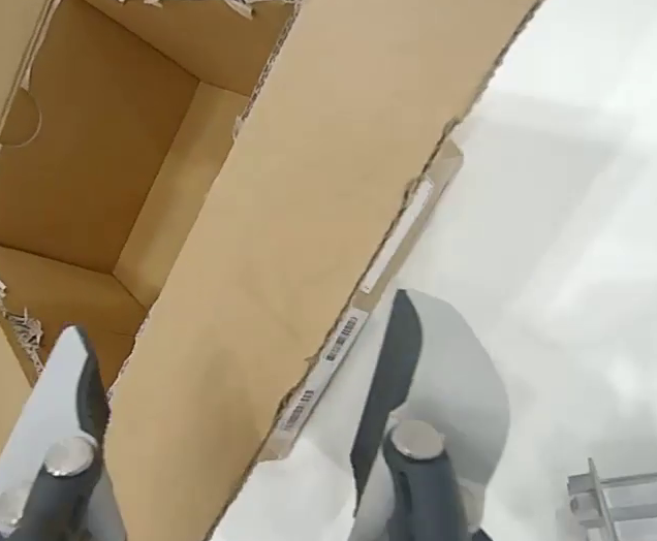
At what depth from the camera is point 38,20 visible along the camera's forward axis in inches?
15.21

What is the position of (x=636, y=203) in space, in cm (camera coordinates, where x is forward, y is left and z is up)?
(27.2, -15.2, 3.0)

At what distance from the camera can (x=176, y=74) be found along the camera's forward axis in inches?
19.22

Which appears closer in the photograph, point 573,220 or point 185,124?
point 573,220

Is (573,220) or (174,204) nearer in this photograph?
(573,220)

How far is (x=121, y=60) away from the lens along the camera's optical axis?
1.455 feet

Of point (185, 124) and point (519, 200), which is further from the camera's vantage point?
point (185, 124)

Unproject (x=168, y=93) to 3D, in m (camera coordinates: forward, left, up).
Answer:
(0.489, 0.159, 0.167)

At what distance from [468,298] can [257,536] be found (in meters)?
0.223

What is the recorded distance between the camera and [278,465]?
0.353 metres

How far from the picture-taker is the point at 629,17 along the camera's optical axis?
0.295 m

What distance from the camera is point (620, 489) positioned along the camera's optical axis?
21.8 cm

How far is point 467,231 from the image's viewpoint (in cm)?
31.8

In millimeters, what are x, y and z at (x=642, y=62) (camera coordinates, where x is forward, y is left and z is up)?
(285, -161, 105)

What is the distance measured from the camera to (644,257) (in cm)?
26.4

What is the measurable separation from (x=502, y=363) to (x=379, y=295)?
8.6 cm

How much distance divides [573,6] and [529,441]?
24.8cm

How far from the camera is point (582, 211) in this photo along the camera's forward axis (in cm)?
28.5

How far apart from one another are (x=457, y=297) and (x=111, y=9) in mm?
352

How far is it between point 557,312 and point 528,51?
159 mm
